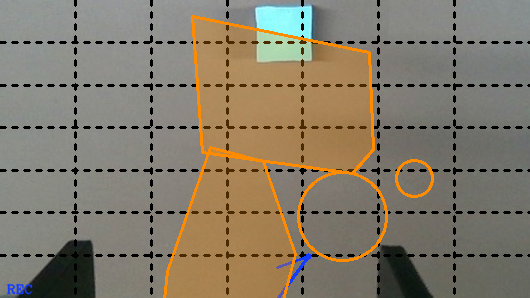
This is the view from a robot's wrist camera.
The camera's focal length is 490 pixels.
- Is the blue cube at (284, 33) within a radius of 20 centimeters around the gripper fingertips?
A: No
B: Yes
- A: No
